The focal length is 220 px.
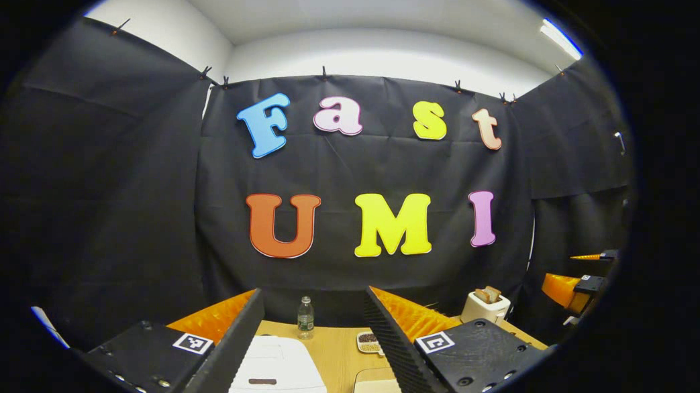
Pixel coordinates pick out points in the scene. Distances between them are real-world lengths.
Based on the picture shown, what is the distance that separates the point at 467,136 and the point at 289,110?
90.4cm

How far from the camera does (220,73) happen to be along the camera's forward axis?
1057mm

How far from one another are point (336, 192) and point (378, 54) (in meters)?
1.107

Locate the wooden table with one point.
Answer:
[334,362]

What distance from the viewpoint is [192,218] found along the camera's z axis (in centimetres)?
73.7

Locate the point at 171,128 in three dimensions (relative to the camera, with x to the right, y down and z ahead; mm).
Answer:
(-753, -343, 638)

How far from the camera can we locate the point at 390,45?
1154 millimetres

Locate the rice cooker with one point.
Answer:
[276, 377]

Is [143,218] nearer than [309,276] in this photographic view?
Yes

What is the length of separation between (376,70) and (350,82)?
25.8 cm

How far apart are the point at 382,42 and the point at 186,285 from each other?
2020 mm

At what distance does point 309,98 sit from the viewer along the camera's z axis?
0.958 meters

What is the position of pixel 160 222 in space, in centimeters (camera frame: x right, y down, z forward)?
(-72.4, 11.6, 57.9)

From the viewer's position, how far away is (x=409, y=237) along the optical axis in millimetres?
875

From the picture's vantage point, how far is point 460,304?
813mm

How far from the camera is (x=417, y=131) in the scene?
96.5 centimetres

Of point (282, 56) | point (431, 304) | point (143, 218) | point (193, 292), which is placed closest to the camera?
point (143, 218)

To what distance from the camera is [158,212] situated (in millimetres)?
576

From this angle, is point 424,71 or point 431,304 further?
point 424,71
